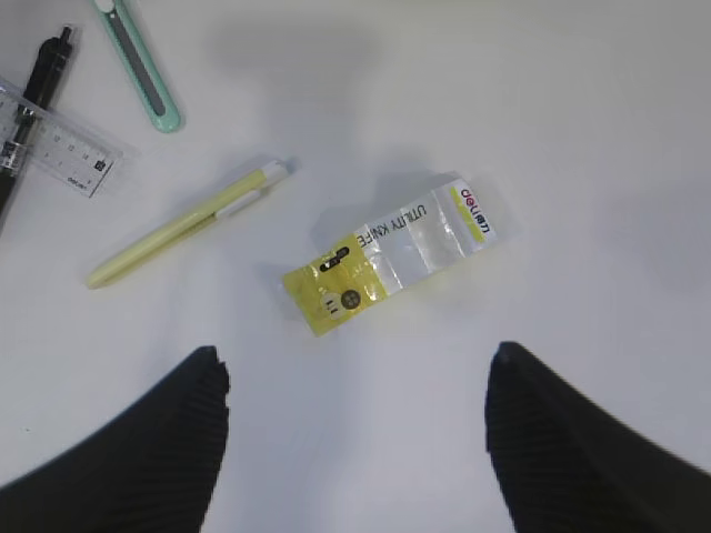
**Question:** Hey, is the yellow-green pen at pixel x=256, y=183 within 10 centimeters of your fingertips right now? Answer in JSON.
**Answer:** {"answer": false}

